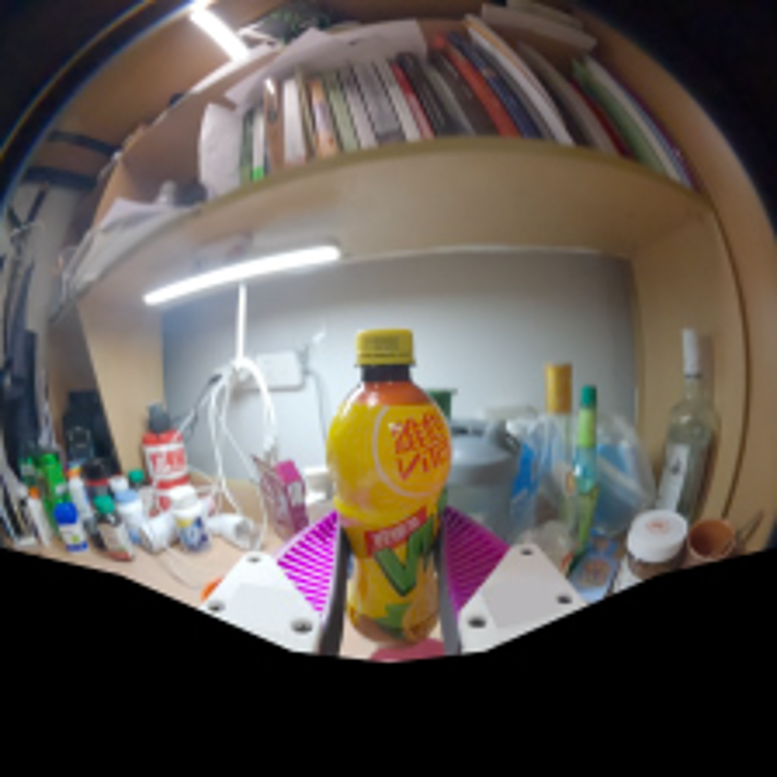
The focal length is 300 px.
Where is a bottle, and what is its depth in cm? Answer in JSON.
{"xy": [390, 442], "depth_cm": 9.4}
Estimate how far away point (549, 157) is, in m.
0.17
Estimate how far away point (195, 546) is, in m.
0.36
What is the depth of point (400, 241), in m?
0.39
